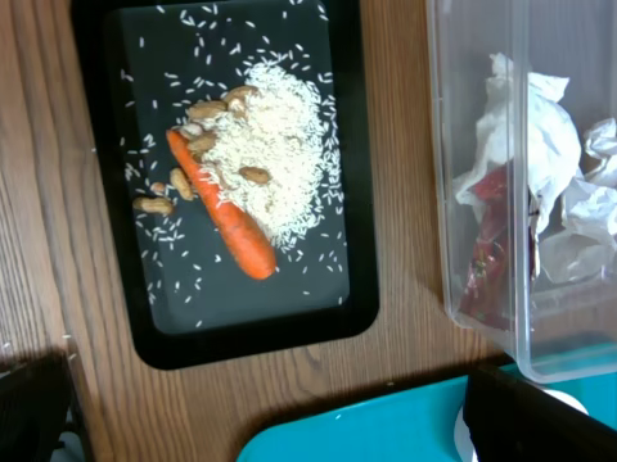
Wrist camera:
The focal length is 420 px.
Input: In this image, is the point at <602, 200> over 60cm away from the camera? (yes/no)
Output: No
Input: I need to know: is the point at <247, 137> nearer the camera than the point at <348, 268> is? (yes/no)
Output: Yes
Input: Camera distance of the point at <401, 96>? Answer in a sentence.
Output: From the viewpoint of this photo, the point at <401, 96> is 34.3cm away.
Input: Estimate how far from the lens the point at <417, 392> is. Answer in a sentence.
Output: The point at <417, 392> lies at roughly 39.5cm from the camera.
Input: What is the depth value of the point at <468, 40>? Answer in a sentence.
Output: Along the camera's viewing axis, the point at <468, 40> is 32.9cm out.
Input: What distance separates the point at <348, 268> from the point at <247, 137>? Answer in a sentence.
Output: The Euclidean distance from the point at <348, 268> to the point at <247, 137> measures 13.8cm.
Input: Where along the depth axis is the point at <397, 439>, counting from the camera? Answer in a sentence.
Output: The depth of the point at <397, 439> is 40.1cm.
